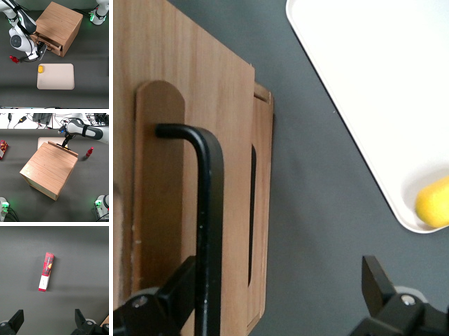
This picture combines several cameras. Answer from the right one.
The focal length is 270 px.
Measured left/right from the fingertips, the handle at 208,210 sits 1.1 in left.
